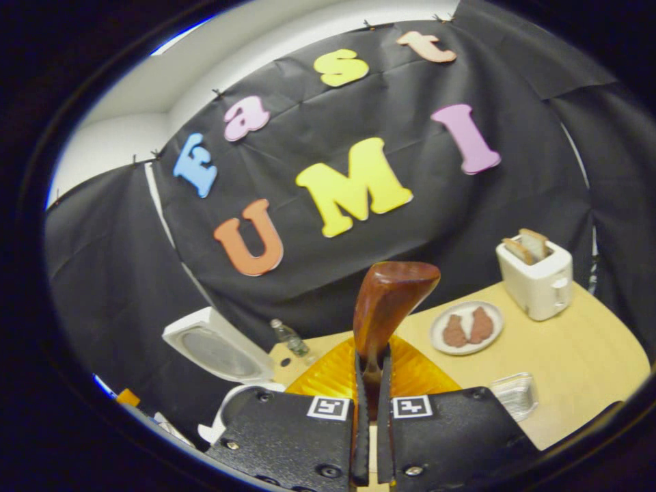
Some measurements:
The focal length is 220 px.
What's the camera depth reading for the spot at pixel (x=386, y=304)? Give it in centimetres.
8.8
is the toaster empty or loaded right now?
It's loaded, with bread sticking out of the top.
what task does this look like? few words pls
Probably preparing or serving food
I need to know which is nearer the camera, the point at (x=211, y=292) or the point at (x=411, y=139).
point at (x=411, y=139)
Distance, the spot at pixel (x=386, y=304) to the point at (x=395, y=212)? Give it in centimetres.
68.5
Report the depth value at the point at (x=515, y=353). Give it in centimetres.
28.0
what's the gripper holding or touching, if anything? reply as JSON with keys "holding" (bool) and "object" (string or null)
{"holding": true, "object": "glossy reddish-brown handle, likely wooden"}
